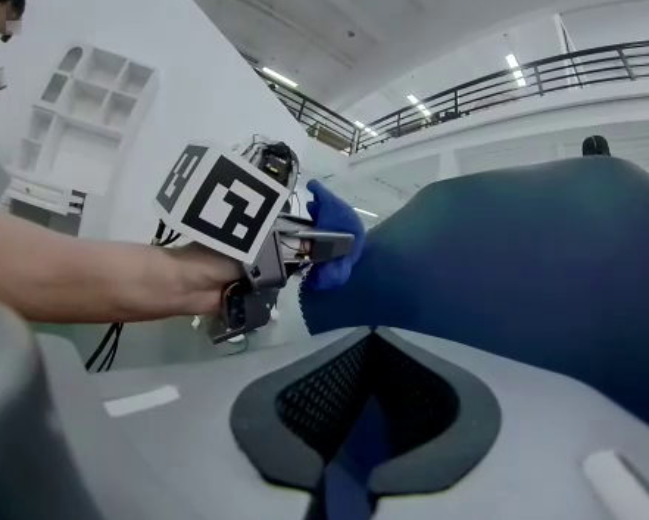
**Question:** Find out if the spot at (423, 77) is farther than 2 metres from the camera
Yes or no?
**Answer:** Yes.

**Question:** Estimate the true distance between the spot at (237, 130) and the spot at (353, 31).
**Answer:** 4.74 metres.

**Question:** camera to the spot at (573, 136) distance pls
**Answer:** 1.26 metres.

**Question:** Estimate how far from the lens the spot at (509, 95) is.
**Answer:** 1.93 metres.

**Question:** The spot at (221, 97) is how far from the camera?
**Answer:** 1.91 metres.

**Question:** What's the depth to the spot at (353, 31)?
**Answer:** 3.74 metres.

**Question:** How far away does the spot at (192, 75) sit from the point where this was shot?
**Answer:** 1.67 metres.

